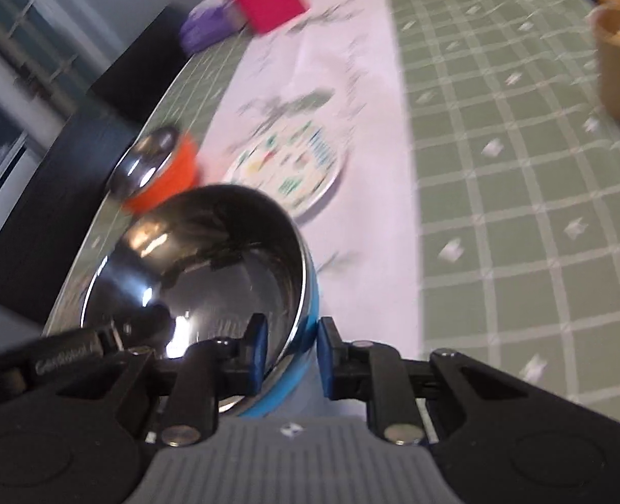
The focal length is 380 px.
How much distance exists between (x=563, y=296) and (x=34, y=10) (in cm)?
194.8

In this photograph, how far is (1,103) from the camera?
4.475 ft

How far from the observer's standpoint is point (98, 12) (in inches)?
39.65

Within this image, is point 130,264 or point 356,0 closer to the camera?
point 130,264

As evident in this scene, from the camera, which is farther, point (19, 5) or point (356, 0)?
point (19, 5)

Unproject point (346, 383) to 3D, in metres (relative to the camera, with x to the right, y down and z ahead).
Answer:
(0.010, 0.034, 0.094)

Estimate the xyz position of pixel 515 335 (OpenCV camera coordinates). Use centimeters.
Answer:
(13.2, 5.4, 21.6)

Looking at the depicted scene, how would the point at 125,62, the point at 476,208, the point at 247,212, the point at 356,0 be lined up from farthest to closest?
the point at 125,62
the point at 356,0
the point at 476,208
the point at 247,212

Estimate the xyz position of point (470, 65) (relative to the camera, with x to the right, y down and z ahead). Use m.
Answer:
(0.183, -0.206, 0.365)

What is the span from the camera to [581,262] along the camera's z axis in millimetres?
214

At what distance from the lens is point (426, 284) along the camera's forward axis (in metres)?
0.265

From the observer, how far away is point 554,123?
0.277 meters

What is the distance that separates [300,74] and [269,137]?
0.478 ft

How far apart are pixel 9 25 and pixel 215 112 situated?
1.668 meters

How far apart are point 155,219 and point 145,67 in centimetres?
77.1

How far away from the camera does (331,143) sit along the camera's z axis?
0.380 meters

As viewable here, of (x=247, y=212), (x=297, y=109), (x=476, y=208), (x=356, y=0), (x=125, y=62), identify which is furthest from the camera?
(x=125, y=62)

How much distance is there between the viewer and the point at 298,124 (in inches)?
16.96

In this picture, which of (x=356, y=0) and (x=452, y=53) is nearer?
(x=452, y=53)

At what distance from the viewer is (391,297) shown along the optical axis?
273 mm

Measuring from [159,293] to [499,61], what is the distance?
402 millimetres

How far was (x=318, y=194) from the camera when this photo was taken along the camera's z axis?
1.137 feet

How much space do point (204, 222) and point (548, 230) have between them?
23.3 centimetres
